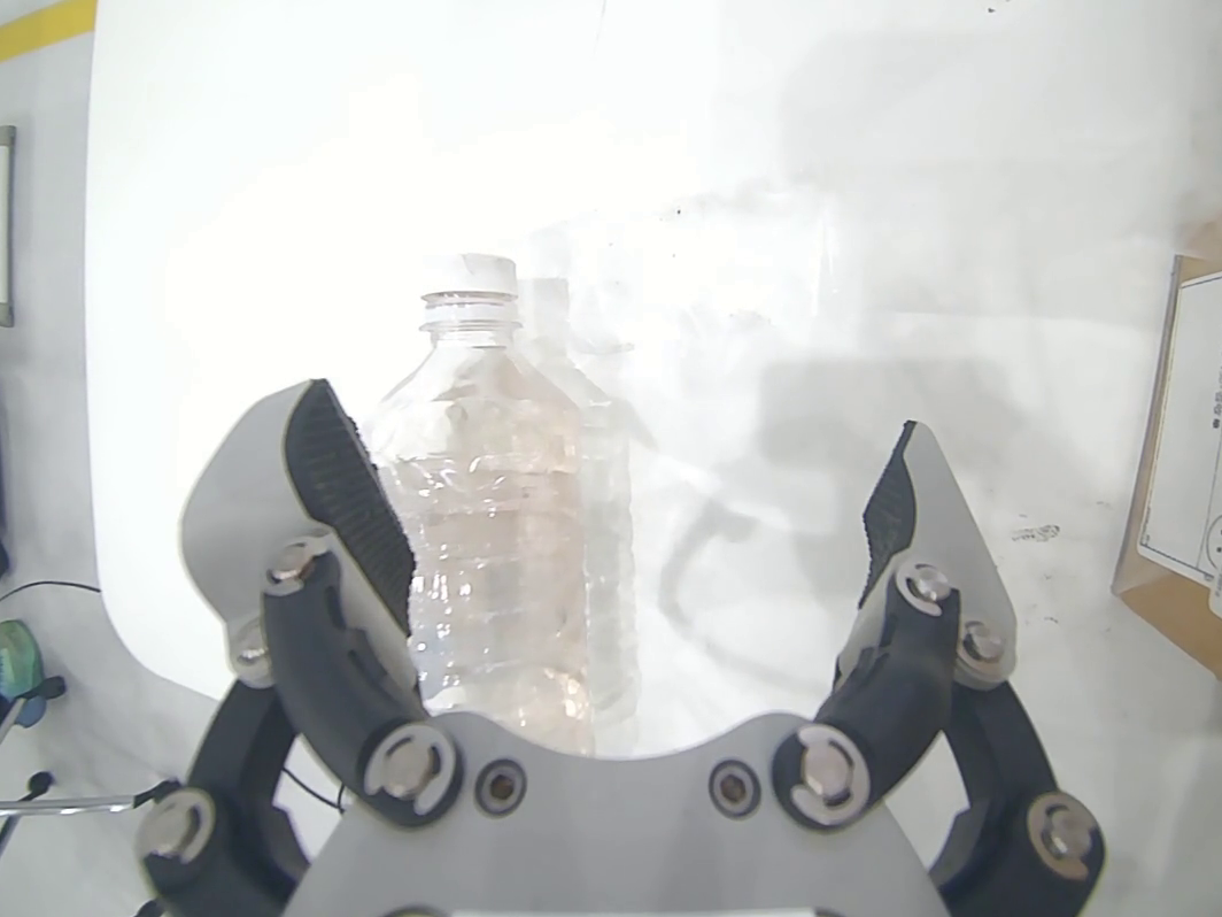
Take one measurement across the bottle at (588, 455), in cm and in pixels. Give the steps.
Physical size ≈ 16.4 cm
Endpoints: (556, 279), (635, 711)
Size in the image = √((635 − 556)² + (711 − 279)²) = 439 px
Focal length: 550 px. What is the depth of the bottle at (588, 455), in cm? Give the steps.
Depth = focal length × physical size / size in the image = 550 × 16.4 / 439 = 20.5 cm
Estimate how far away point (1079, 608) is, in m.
0.16
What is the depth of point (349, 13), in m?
0.21
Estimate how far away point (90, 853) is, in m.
1.41
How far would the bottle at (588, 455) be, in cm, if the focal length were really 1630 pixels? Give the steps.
Depth = focal length × physical size / size in the image = 1630 × 16.4 / 439 = 60.9 cm
